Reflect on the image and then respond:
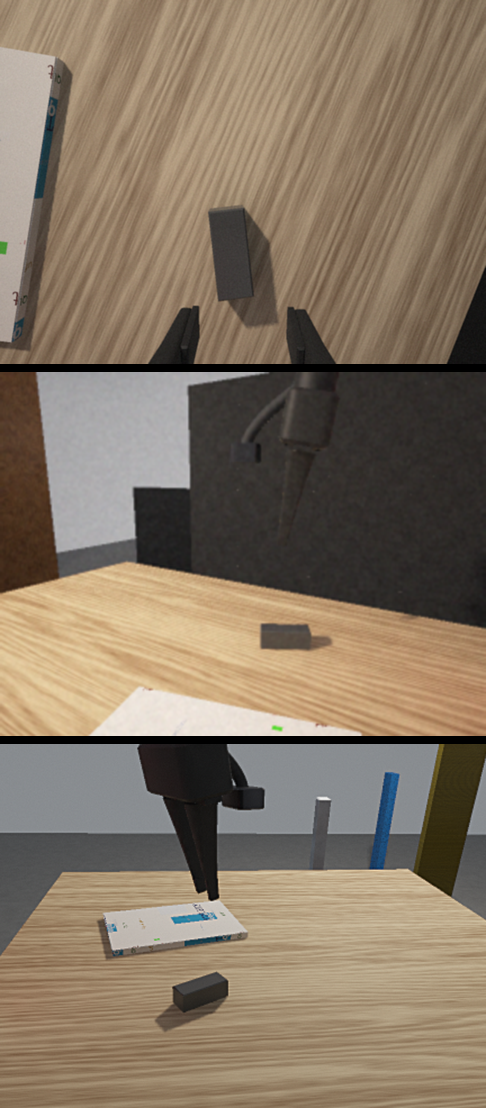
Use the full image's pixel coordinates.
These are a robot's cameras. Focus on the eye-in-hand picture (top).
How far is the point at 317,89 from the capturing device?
0.244 metres

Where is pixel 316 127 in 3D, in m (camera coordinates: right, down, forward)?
(0.062, -0.046, 0.244)

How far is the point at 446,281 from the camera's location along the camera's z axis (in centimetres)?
25.3

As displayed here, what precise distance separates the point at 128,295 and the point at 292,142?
0.186 metres

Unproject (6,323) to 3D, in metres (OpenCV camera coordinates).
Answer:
(-0.181, 0.109, 0.221)

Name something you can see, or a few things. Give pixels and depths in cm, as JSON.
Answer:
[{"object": "block", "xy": [231, 252], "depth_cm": 21.4}]

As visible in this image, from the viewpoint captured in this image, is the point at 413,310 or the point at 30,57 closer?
the point at 30,57

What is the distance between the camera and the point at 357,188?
0.247 meters

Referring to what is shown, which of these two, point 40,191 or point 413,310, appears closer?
point 40,191

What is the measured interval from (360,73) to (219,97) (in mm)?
121

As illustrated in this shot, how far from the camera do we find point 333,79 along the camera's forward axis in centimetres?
24.5

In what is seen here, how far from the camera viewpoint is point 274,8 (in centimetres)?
24.1

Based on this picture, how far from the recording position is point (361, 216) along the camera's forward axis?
9.75 inches

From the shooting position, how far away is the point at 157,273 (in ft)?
0.779

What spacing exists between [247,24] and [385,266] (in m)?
0.237

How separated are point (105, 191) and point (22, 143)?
0.070 metres

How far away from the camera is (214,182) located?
240 mm
